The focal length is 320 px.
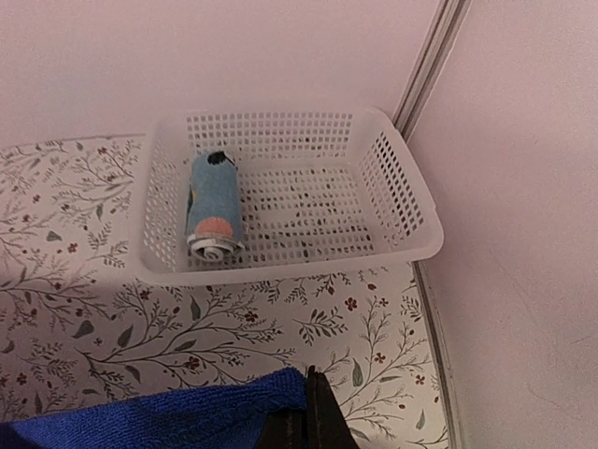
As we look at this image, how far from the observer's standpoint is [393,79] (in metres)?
0.473

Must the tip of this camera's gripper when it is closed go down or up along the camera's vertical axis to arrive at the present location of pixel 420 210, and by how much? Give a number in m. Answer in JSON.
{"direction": "up", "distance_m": 0.067}

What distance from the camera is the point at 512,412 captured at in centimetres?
26.7

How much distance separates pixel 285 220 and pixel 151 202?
18.6 centimetres

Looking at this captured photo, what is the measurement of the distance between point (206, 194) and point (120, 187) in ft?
0.591

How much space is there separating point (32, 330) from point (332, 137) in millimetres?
524

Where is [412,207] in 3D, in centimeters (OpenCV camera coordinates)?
(14.2, -1.9, 38.8)

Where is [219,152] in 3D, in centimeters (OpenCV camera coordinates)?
(-10.6, -9.0, 40.0)

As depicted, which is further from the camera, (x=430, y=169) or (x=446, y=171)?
(x=430, y=169)

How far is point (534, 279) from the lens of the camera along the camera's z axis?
0.883ft

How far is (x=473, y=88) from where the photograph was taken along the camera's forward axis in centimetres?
36.0

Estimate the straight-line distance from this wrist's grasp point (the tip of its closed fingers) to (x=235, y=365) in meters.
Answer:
0.275

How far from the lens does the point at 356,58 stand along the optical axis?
439 millimetres

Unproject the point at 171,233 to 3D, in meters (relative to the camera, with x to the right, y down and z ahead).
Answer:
(-0.164, 0.014, 0.382)

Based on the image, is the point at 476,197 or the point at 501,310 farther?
the point at 476,197

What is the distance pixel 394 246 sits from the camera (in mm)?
415

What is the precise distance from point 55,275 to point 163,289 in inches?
6.70

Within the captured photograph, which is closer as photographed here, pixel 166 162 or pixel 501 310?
pixel 501 310

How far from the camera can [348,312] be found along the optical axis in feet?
1.274

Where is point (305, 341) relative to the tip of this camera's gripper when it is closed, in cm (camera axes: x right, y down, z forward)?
(0.4, 9.0, 26.8)

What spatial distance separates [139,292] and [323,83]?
0.407 metres

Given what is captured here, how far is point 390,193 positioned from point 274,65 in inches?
10.07

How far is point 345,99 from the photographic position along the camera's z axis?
1.651 feet

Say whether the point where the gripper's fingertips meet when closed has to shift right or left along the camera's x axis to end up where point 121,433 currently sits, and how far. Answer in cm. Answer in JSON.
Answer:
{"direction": "left", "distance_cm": 6.3}

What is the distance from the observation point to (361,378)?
1.128 ft
